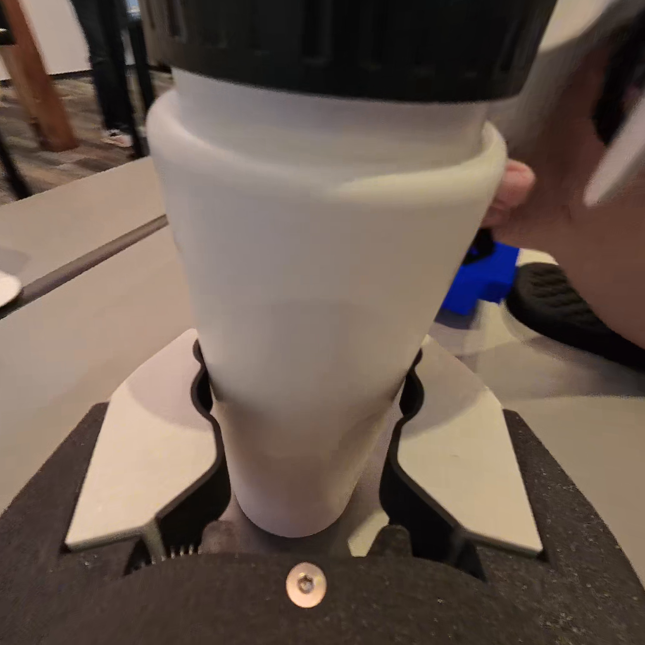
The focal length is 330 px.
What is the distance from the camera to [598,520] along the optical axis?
6.2 cm

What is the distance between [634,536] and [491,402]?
206 millimetres

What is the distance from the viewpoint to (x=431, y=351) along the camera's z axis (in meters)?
0.113

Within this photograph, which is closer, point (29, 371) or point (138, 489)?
point (138, 489)

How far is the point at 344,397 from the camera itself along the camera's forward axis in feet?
0.273

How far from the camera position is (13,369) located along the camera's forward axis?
226 millimetres

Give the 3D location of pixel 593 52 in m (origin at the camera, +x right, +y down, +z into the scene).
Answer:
(0.098, -0.096, 0.133)

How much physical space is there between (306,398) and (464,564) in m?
0.046

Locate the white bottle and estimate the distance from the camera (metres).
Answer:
[317,298], 0.061 metres

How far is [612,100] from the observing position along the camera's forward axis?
0.366ft

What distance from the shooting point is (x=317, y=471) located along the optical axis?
109 mm

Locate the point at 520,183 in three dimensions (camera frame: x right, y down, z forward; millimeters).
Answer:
(69, -47, 124)

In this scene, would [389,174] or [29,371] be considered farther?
[29,371]

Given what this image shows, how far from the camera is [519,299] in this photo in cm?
34.6

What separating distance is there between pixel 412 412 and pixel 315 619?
61mm

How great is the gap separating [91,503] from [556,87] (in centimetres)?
17.0

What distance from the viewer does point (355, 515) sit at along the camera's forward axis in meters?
0.182

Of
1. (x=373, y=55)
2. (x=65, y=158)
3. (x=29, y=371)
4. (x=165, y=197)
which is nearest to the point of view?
(x=373, y=55)
